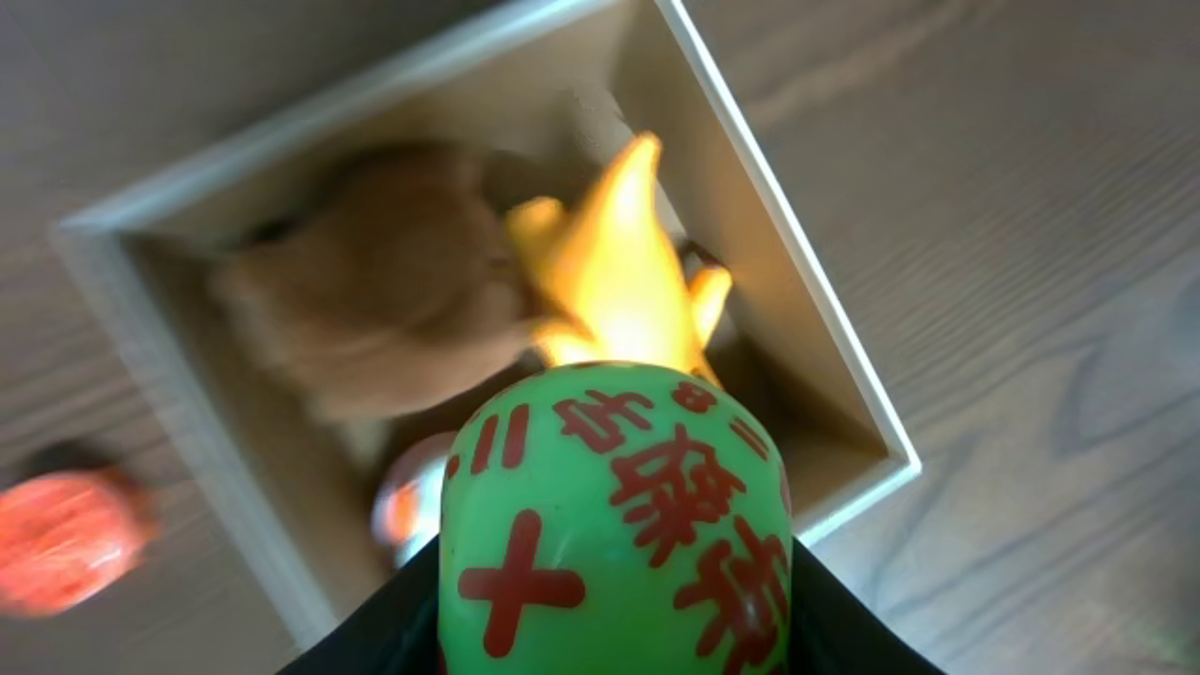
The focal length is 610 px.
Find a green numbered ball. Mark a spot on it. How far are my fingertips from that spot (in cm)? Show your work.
Where the fingertips would meet: at (598, 553), depth ≈ 9.5 cm
Green numbered ball: at (619, 512), depth ≈ 6.3 cm
Ahead = object depth - fingertip depth = 6.3 - 9.5 = -3.2 cm
Right of the fingertips ≈ 0.3 cm
Down from the fingertips ≈ -1.6 cm
Total distance = √(ahead² + right² + down²) = √((-3.2)² + 0.3² + (-1.6)²) = 3.6 cm
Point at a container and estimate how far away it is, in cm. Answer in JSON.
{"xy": [552, 75], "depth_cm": 22.4}
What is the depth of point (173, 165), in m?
0.257
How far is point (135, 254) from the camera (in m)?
0.184
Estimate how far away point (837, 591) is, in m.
0.066
